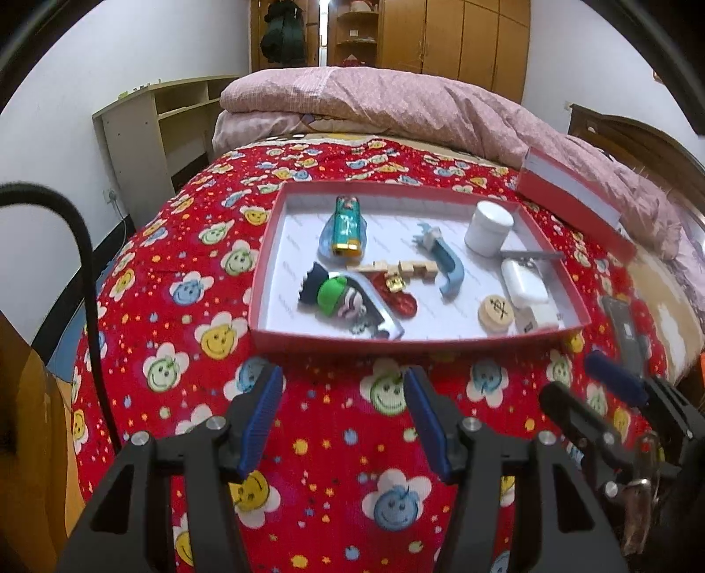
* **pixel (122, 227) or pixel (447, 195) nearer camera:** pixel (447, 195)
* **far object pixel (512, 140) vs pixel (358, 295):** pixel (512, 140)
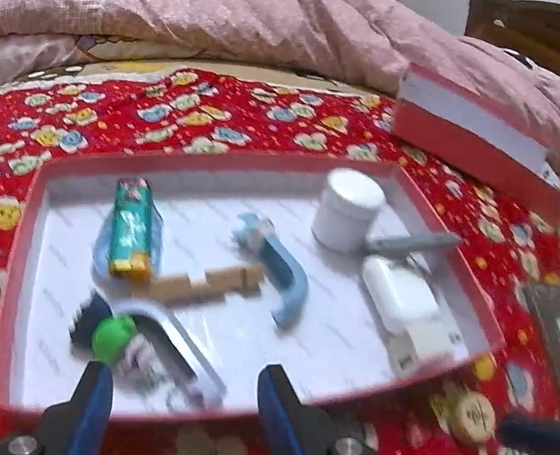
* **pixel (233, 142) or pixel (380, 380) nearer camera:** pixel (380, 380)
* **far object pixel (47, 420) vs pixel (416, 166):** pixel (416, 166)
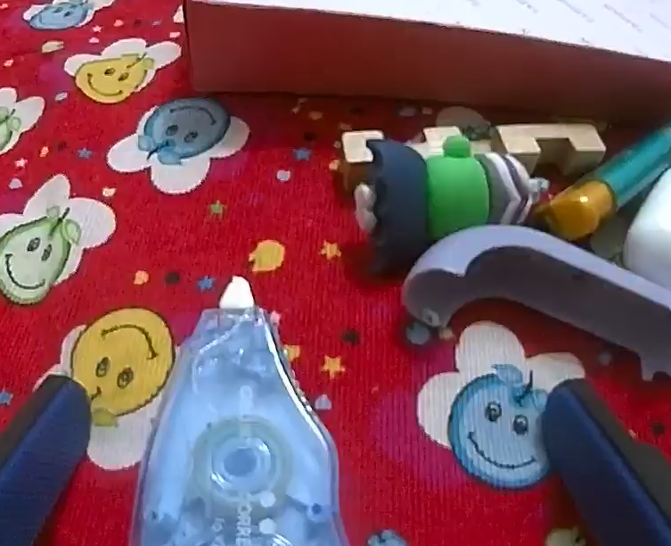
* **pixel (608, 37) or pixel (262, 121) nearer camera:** pixel (262, 121)
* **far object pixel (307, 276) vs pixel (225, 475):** pixel (307, 276)
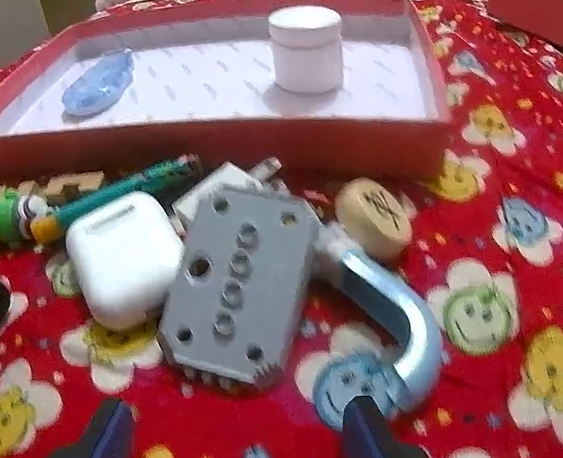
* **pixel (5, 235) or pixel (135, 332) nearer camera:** pixel (135, 332)
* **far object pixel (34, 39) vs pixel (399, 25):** pixel (34, 39)
